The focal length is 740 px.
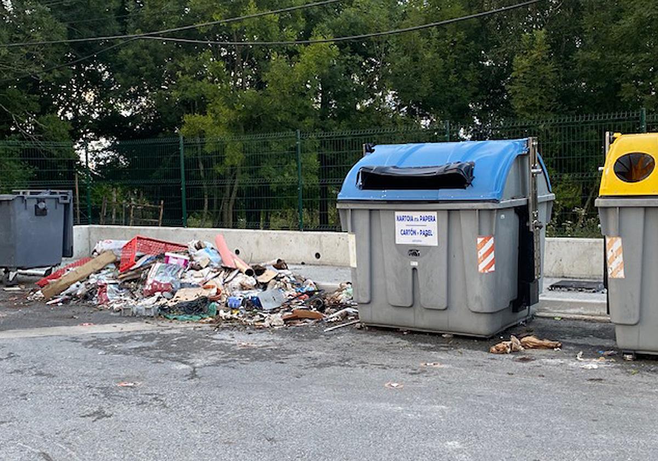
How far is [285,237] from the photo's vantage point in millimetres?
13055

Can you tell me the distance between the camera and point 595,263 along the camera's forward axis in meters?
10.2

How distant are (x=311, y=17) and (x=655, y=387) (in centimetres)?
1883

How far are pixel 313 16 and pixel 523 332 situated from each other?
16.8m

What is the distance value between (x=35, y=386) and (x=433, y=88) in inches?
695

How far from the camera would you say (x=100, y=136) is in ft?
81.7

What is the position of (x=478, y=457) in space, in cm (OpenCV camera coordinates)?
(84, 128, 415)

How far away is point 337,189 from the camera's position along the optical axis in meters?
12.3

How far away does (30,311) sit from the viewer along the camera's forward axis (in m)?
9.96

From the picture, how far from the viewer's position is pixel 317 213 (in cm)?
1280

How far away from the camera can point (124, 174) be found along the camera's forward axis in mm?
15734

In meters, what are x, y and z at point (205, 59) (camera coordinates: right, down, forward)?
(-3.35, -4.63, 19.94)

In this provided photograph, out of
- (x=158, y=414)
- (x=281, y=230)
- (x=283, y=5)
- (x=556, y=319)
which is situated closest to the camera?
(x=158, y=414)

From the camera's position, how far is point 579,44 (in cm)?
2089

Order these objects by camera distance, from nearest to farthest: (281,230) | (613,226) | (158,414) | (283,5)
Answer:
(158,414) → (613,226) → (281,230) → (283,5)

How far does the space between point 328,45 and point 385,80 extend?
3.14m

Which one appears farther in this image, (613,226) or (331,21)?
(331,21)

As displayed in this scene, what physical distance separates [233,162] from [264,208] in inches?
41.5

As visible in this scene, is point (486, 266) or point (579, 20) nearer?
point (486, 266)

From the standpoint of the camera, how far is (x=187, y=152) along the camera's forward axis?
14469 millimetres

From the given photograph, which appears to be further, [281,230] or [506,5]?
[506,5]

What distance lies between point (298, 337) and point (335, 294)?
198 centimetres

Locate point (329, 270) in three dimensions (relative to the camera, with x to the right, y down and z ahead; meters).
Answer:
(0.00, 0.65, 12.02)
